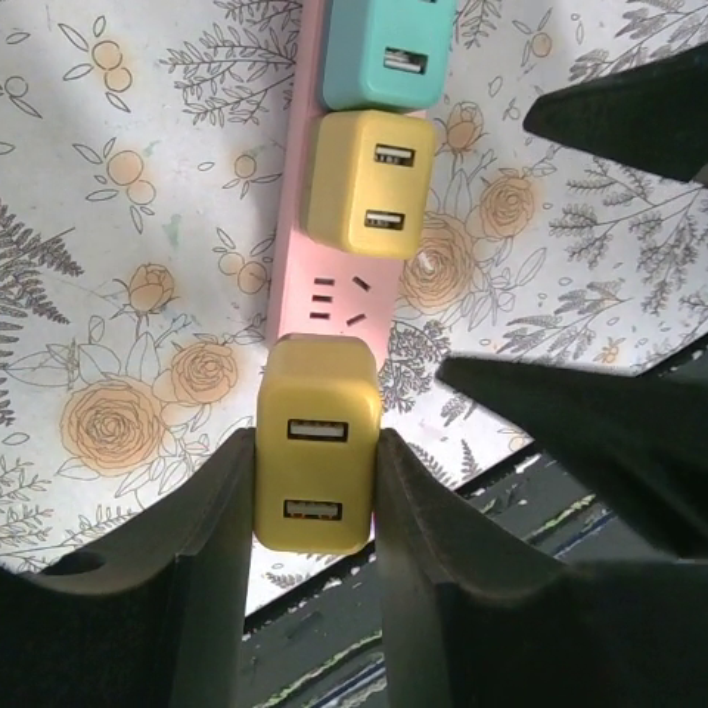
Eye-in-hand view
(1) Would carrying the pink power strip to the yellow plug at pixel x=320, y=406 move it farther from the camera or closer to the camera?
Solution: closer
(2) In the image, to move the pink power strip to the yellow plug, is the direction down or up?
Solution: down
(3) Would a finger opening of 10mm be wide enough for the yellow plug?
Solution: no
